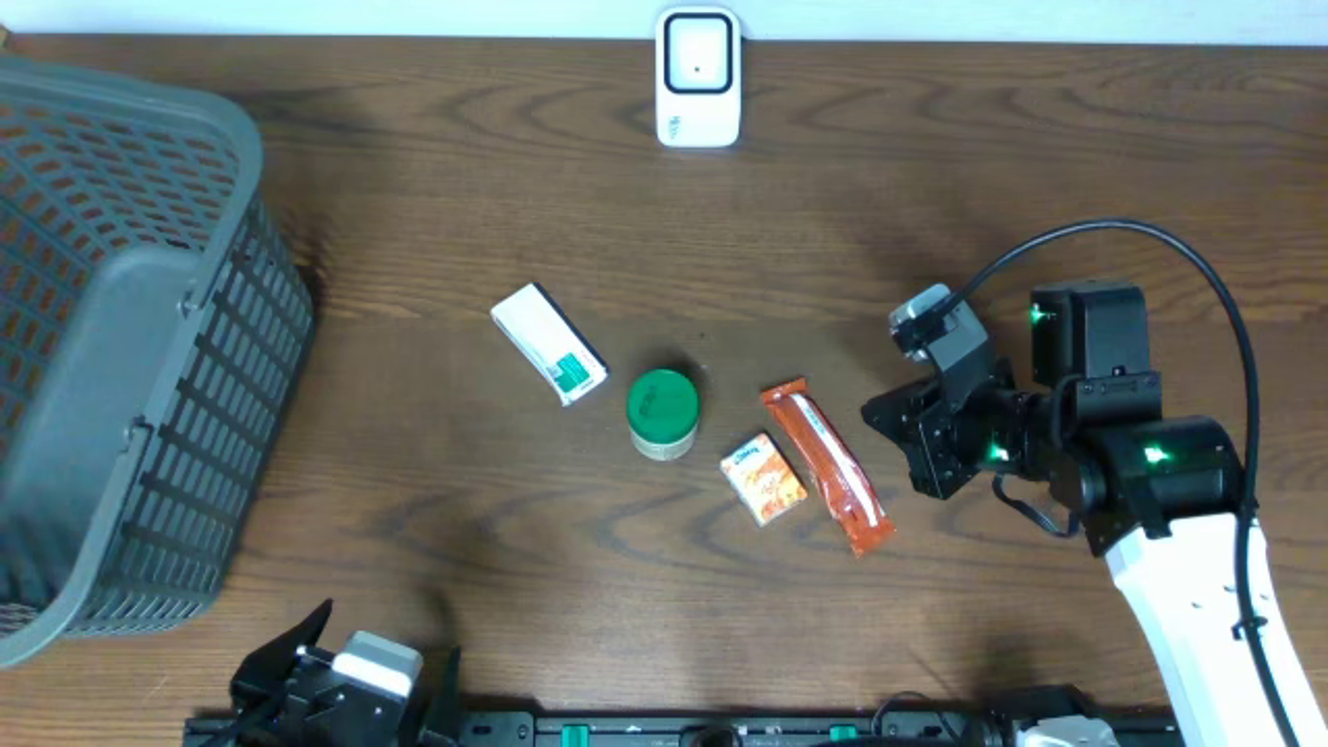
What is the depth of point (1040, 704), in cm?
69.7
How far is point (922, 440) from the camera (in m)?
0.629
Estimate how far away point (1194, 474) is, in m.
0.486
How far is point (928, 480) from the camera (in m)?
0.642
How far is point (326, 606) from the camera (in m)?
0.584
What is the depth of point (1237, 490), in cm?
48.1
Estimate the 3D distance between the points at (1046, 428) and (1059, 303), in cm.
7.9
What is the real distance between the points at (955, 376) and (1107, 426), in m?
0.159
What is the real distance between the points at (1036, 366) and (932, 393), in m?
0.091
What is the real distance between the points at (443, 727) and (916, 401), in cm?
37.1
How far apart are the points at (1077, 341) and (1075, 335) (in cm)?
0.4
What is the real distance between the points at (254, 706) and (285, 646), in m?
0.040
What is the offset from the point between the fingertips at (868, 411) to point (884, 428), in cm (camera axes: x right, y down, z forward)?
0.9, 1.2, -1.9
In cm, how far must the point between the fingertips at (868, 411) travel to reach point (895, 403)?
5.3
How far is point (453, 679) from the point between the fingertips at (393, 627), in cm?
5.7
